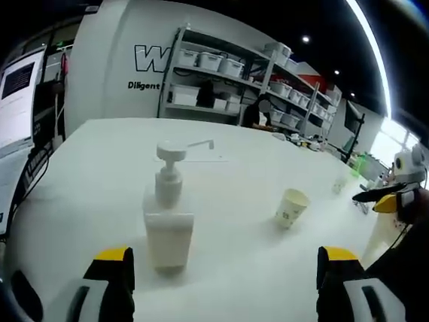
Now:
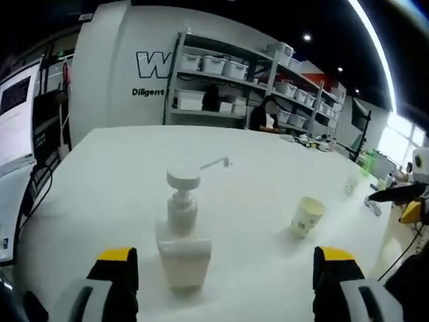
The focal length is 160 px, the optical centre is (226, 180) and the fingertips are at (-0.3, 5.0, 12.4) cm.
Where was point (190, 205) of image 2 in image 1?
[176, 178]
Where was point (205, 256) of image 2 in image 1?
[188, 229]
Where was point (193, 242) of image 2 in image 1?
[178, 215]
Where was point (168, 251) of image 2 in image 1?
[153, 223]
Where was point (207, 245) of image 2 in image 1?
[189, 219]
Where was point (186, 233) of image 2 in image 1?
[171, 205]
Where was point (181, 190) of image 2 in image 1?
[168, 162]
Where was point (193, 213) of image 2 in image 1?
[179, 186]
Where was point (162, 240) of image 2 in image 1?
[149, 212]
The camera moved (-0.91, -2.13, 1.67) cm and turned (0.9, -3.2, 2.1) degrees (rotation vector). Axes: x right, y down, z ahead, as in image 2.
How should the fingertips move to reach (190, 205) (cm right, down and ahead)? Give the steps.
Same point in image 1: (176, 178)
Lens distortion: small
Corrected for the turn = (176, 178) rotated by (-0.9, 3.2, -2.1) degrees = (186, 182)
Disparity in y = 182 - 205 = -23 px
Pixels from centre = 182 - 180 = 2 px
Depth = (focal length * move down - pixels from centre * move ahead) / disparity = (160 * (-2.13) - 2 * 1.67) / (-23) = (-340.8 - 3.34) / (-23) = -344.14 / (-23) = 15.0 cm
Right of the camera ≈ -3.6 cm
Down from the camera ≈ 2.4 cm
Offset = (right, down, depth) - fingertips = (-3.6, 2.4, 15.0) - (-0.3, 5.0, 12.4) = (-3.3, -2.6, 2.6) cm
If I closed now, would that point be between the fingertips? no
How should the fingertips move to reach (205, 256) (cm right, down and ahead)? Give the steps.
Same point in image 1: (188, 229)
Lens distortion: too large to triangulate
Depth ≈ 15.7 cm
Right of the camera ≈ -2.3 cm
Down from the camera ≈ 8.1 cm
Offset = (right, down, depth) - fingertips = (-2.3, 8.1, 15.7) - (-0.3, 5.0, 12.4) = (-2.0, 3.1, 3.3) cm
If I closed now, would that point be between the fingertips? no
